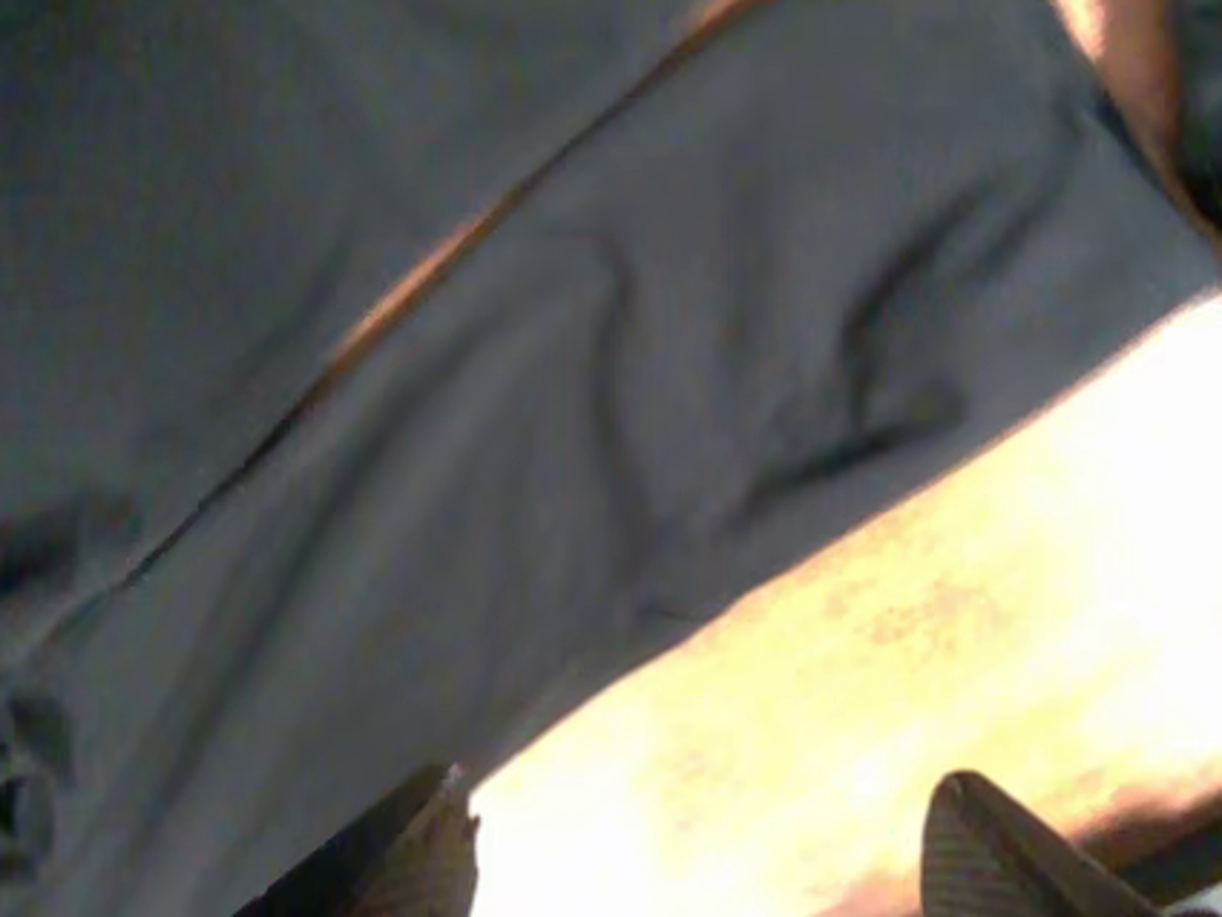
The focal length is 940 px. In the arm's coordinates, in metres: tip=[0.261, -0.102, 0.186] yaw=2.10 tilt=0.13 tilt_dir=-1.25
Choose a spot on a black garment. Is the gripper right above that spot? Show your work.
Black garment: at (849, 245)
Going straight down, the gripper lands at: (787, 332)
Offset right in the image ≈ 0.016 m
Offset up in the image ≈ 0.025 m
Image right, in the arm's axes = (cos(yaw), sin(yaw)) = (cos(2.10), sin(2.10)) = (-0.505, 0.863)
Image up, in the arm's axes = (-sin(yaw), cos(yaw)) = (-0.863, -0.505)
Move = offset right · image right + offset up · image up = 0.016 · (-0.505, 0.863) + 0.025 · (-0.863, -0.505) = (-0.030, 0.001) m
New position = tip + move = (0.261, -0.102) + (-0.030, 0.001) = (0.231, -0.101) m
Distance to move = √((-0.030)² + 0.001²) = 0.030 m
Lined up (within 0.02 m)? 0.030 ≥ 0.02, so no
